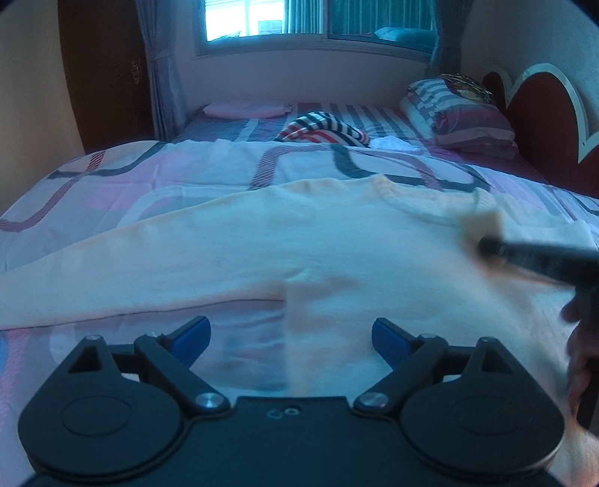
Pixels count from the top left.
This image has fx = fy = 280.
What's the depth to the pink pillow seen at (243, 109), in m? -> 1.45m
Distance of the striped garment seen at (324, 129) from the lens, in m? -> 0.82m
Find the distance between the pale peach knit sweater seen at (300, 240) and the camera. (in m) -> 0.25m
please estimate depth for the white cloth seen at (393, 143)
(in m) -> 1.04m
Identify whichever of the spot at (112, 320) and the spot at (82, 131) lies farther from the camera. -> the spot at (82, 131)
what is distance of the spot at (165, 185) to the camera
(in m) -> 0.34m
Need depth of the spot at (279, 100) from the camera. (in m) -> 1.62m
